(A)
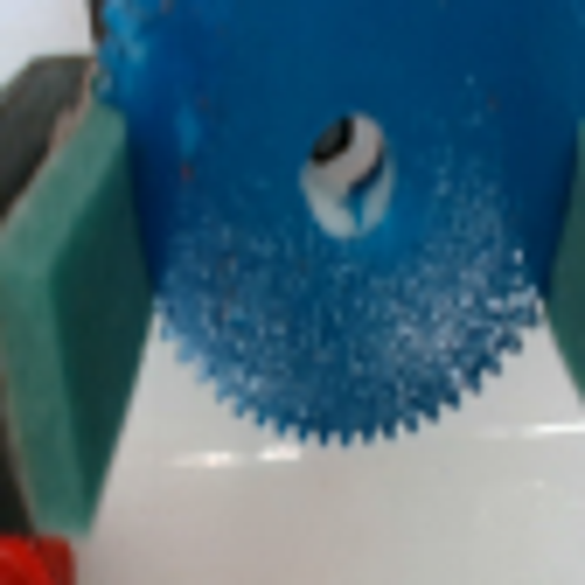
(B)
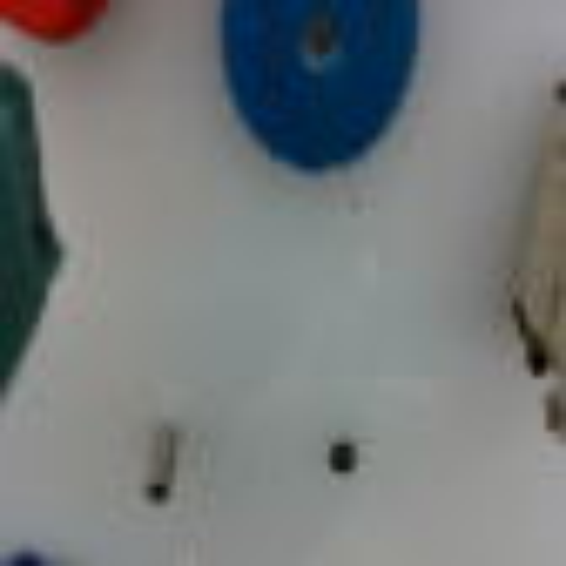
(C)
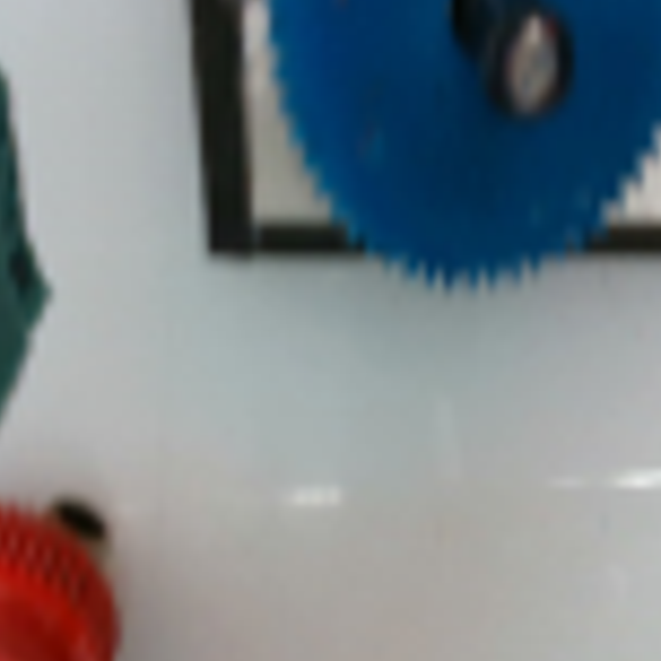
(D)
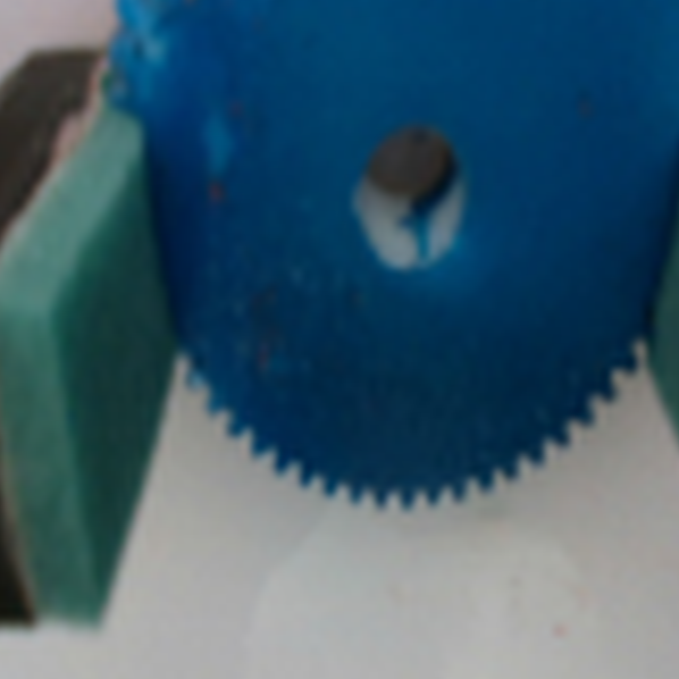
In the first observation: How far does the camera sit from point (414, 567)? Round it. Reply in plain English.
The camera is separated from point (414, 567) by 33cm.
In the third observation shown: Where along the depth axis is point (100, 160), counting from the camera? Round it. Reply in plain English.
The distance between the lens and point (100, 160) is 33cm.
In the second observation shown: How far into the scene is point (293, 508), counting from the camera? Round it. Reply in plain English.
Seen from the camera, point (293, 508) lies at a depth of 34cm.
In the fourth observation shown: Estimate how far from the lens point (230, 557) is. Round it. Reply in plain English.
Point (230, 557) appears at a camera distance of 33cm.
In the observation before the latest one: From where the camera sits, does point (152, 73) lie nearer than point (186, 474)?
yes
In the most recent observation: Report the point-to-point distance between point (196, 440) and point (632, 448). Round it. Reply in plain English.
The distance separating point (196, 440) and point (632, 448) is roughly 22cm.
